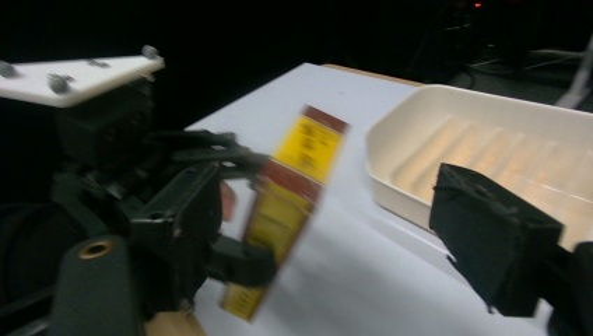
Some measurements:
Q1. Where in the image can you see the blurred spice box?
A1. (x=287, y=210)

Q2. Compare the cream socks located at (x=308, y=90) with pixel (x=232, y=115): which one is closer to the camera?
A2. Not in this picture.

